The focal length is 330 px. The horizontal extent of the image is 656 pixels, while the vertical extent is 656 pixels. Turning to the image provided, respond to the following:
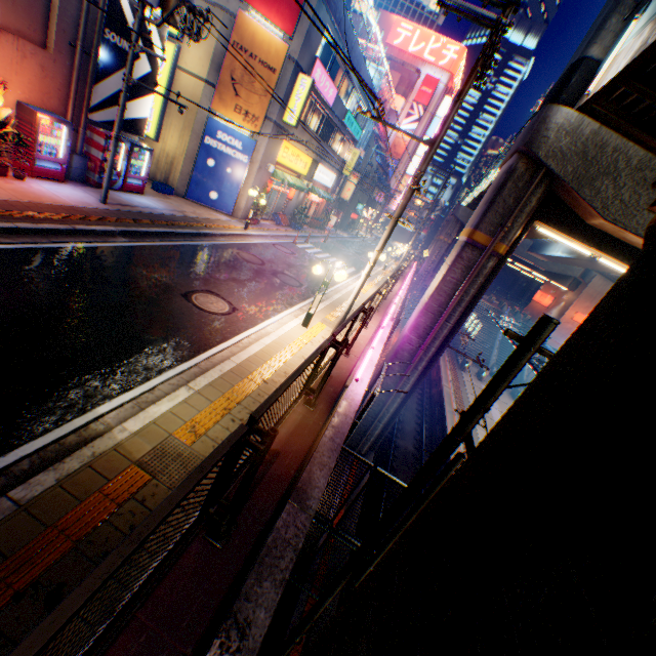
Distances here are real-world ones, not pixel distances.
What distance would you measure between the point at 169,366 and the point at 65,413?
1.96 m

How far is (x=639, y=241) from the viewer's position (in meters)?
10.7

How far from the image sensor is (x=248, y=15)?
50.2 ft

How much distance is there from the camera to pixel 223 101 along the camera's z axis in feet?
54.6

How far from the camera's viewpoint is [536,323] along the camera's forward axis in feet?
13.0

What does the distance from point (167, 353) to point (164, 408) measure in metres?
1.85

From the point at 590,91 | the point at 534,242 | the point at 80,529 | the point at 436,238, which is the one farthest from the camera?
the point at 436,238

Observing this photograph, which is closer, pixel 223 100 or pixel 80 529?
pixel 80 529

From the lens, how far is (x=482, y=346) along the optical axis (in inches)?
1628

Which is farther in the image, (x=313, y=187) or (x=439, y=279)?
(x=313, y=187)

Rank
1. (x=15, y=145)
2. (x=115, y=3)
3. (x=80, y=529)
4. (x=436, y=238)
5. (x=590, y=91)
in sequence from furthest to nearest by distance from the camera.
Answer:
(x=436, y=238) → (x=115, y=3) → (x=15, y=145) → (x=590, y=91) → (x=80, y=529)

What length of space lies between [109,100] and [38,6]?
2.85 m

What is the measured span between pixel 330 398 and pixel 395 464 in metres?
14.7

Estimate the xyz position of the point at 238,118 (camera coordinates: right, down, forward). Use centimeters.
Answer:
(-473, -1104, 1728)

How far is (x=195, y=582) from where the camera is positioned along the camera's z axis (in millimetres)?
2607

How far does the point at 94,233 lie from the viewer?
9.84m

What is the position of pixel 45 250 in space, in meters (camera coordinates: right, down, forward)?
(-6.90, -1.89, 8.02)

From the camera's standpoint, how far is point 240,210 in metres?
20.0

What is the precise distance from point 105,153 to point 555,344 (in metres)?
37.3

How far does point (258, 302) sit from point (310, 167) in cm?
1905

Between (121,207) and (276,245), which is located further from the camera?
(276,245)

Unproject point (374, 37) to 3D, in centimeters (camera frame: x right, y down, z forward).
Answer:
(791, -4928, 5562)

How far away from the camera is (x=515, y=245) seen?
12609mm
